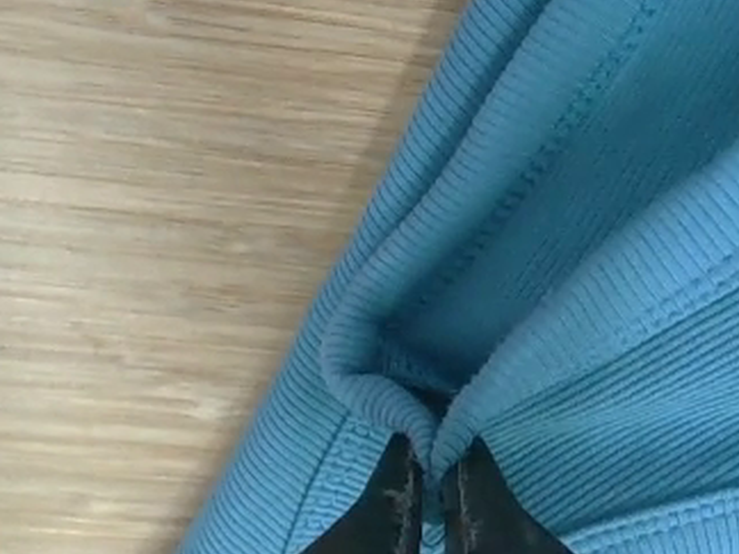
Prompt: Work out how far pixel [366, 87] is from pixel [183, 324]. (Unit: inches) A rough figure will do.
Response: Approx. 2 inches.

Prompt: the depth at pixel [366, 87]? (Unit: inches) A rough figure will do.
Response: Approx. 6 inches.

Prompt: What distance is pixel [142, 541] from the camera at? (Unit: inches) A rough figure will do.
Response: Approx. 7 inches.

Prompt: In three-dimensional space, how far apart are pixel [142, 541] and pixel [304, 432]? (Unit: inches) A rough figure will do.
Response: Approx. 2 inches.

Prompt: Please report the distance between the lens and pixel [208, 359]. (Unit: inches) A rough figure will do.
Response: Approx. 6 inches.

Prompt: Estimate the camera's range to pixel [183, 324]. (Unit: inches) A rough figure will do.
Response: Approx. 6 inches.

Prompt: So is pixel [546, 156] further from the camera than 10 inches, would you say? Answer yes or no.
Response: No.

